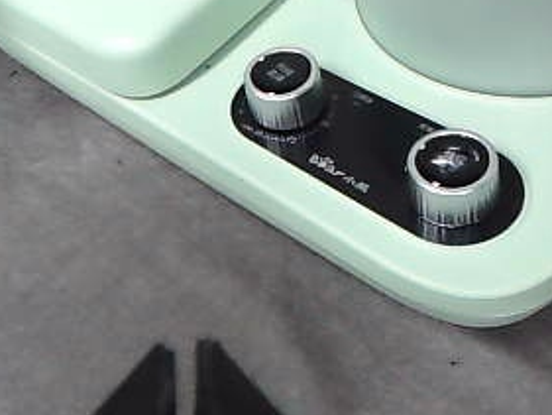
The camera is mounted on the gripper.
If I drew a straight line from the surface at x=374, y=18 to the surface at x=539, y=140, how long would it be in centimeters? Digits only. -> 9.0
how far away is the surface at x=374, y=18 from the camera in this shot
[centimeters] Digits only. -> 39.9
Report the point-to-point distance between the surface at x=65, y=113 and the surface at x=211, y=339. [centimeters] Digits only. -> 17.0
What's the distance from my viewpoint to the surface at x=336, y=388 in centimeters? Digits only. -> 37.2
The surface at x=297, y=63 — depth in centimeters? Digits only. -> 38.3
